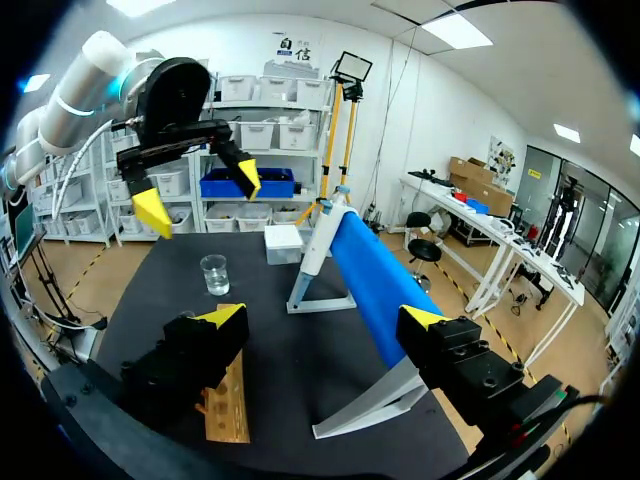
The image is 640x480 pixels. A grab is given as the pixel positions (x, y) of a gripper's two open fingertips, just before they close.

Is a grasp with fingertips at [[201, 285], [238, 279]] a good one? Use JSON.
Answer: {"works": false, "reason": "slips"}

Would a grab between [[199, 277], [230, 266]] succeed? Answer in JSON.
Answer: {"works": true}

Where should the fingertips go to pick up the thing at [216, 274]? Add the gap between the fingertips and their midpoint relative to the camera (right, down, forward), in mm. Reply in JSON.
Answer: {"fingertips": [[198, 275], [231, 268]], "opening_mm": 85, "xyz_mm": [-261, 92, 452]}

